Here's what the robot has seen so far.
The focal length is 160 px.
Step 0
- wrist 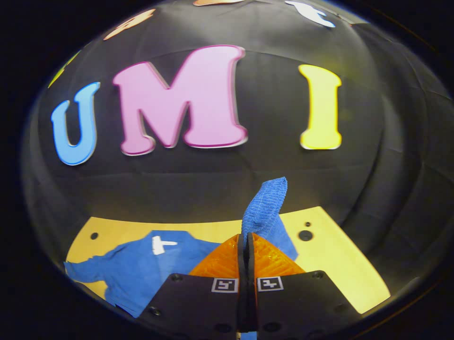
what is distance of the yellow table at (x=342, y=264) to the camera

24.9 cm.

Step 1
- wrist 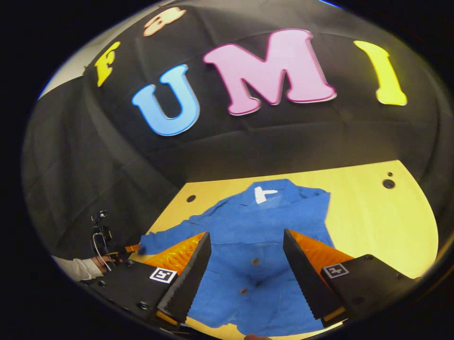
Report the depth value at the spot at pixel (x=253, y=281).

26.3 cm.

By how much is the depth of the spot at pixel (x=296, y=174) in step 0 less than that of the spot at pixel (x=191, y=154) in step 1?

26.9 cm.

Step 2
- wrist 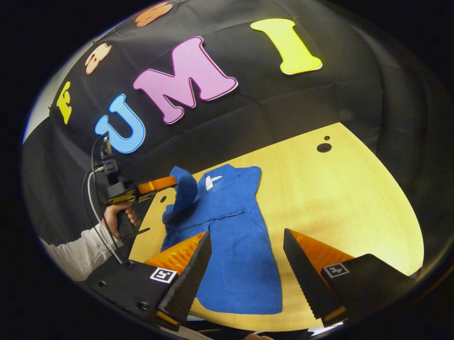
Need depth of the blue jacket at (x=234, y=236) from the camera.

37.8 cm.

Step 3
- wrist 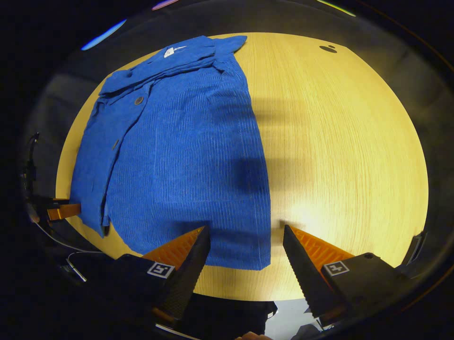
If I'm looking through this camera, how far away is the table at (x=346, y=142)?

15.1 cm.

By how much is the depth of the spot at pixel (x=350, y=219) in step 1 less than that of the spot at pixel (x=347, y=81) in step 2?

4.8 cm.

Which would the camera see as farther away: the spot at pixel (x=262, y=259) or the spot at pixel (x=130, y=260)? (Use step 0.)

The spot at pixel (x=130, y=260).

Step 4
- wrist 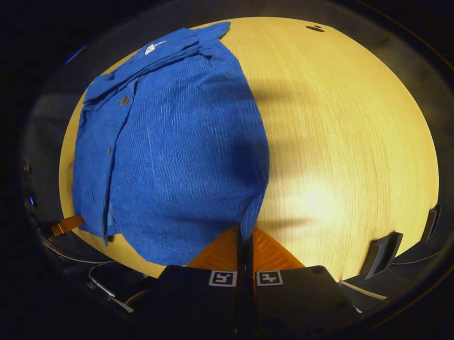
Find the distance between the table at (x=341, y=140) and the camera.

12.8 cm.

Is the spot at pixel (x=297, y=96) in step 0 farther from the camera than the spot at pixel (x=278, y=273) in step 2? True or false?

True.

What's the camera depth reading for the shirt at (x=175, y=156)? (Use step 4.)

15.3 cm.

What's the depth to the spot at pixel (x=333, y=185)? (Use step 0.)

48.8 cm.

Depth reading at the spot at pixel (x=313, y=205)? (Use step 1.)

40.1 cm.

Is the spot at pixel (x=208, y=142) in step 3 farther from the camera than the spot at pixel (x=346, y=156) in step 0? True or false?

False.

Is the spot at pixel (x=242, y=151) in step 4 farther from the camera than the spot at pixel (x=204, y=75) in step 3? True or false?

False.

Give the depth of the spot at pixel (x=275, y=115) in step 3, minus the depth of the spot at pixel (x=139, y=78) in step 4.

-3.1 cm.

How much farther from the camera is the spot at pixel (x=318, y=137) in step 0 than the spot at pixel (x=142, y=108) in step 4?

20.9 cm.

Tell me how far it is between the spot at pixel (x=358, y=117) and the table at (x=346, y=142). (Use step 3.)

7.0 cm.

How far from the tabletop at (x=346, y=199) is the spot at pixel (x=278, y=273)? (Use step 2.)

26.0 cm.

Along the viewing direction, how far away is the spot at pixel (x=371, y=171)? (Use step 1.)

39.7 cm.

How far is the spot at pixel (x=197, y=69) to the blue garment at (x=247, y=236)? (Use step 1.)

65.0 cm.

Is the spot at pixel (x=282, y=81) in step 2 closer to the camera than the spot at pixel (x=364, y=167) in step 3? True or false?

False.

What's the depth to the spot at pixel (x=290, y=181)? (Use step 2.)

44.0 cm.

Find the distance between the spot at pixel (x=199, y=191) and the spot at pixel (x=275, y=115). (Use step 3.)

14.3 cm.

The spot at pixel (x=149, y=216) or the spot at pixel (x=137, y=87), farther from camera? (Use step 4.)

The spot at pixel (x=137, y=87).

